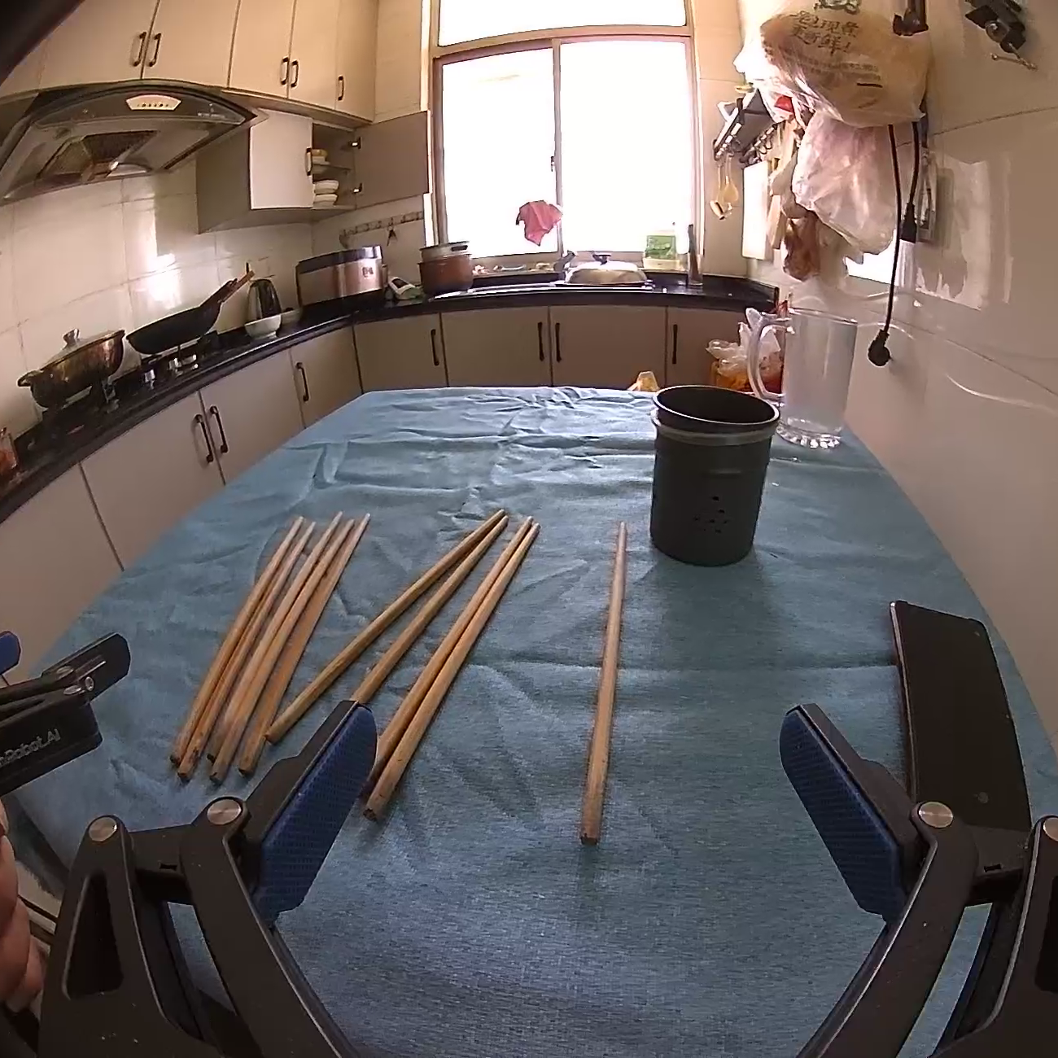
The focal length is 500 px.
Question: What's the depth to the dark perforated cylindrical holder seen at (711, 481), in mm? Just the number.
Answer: 287

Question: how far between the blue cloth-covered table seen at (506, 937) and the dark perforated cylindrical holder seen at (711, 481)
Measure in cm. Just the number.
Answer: 25.5

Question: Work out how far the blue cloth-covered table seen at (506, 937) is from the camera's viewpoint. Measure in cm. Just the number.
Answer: 13.7

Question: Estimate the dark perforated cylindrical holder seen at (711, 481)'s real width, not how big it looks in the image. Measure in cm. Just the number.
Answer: 7.1

